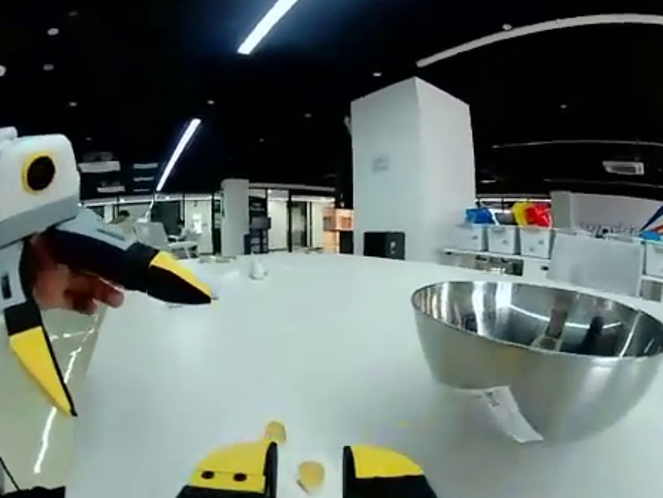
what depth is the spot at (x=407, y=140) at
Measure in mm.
~2993 mm
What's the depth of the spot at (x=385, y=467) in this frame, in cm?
~7.6 cm
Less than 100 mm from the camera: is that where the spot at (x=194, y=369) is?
No
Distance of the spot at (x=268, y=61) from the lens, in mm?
~2850 mm
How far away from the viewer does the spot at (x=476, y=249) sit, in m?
~2.526 m
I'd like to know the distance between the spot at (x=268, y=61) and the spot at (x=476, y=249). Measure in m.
~2.730 m
